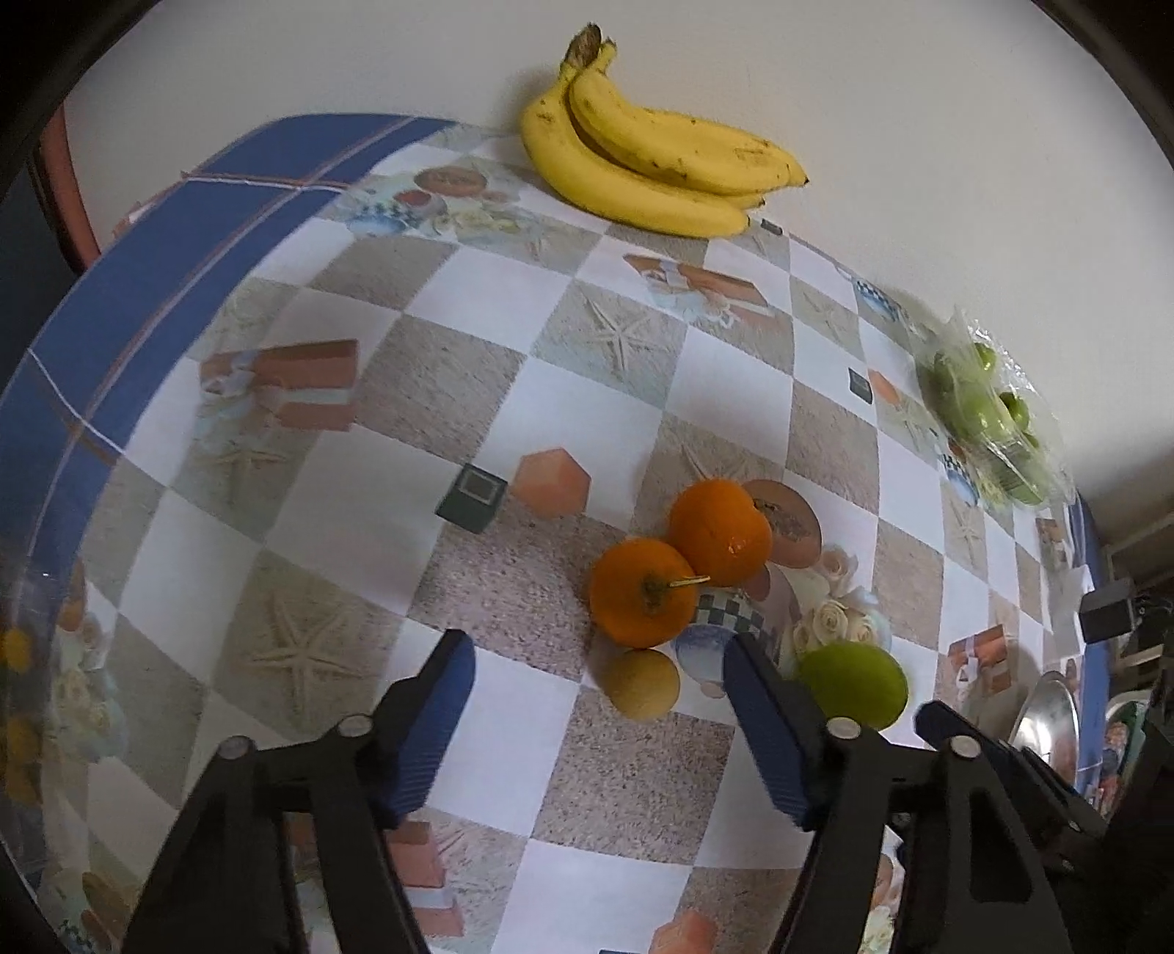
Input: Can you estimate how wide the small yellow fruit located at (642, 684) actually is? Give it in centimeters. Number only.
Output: 2.4
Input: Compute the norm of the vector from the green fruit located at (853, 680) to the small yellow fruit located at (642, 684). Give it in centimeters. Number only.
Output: 8.7
